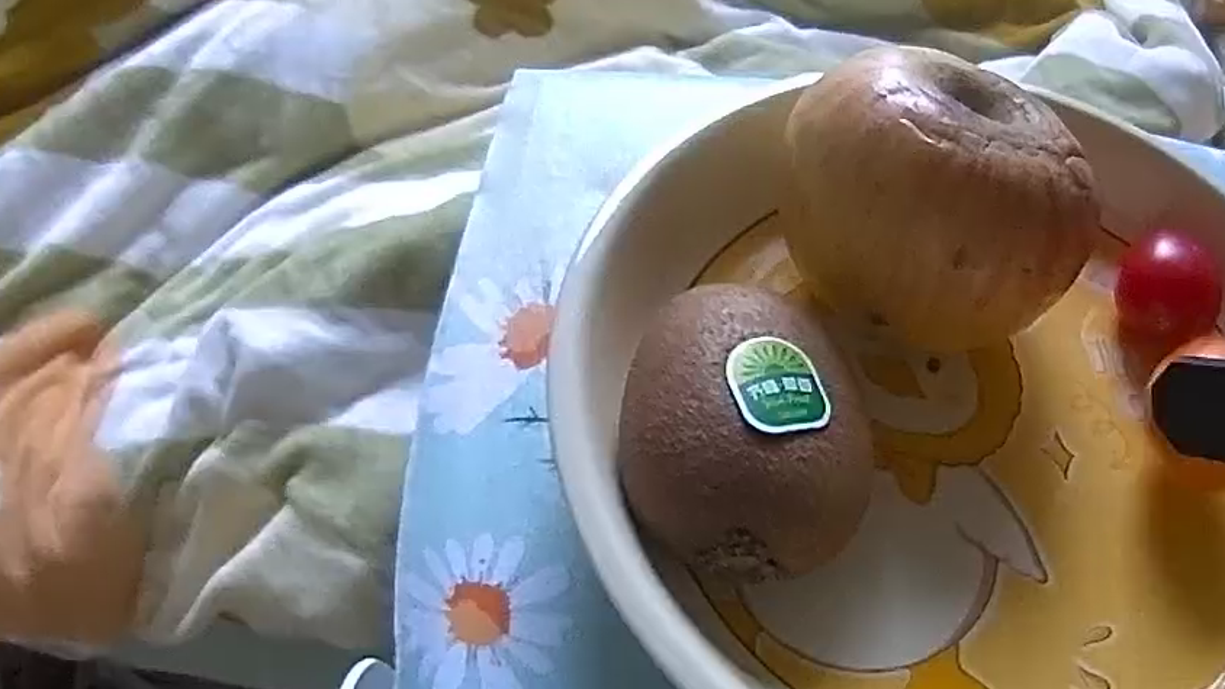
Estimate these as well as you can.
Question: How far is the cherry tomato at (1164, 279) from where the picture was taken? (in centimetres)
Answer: It's about 20.2 cm away.

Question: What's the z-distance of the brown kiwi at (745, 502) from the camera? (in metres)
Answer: The depth is 0.156 m.

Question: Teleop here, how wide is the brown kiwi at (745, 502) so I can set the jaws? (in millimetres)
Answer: 46 mm, roughly.

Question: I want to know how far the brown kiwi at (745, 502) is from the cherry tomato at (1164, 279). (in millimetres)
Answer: The distance is about 128 mm.

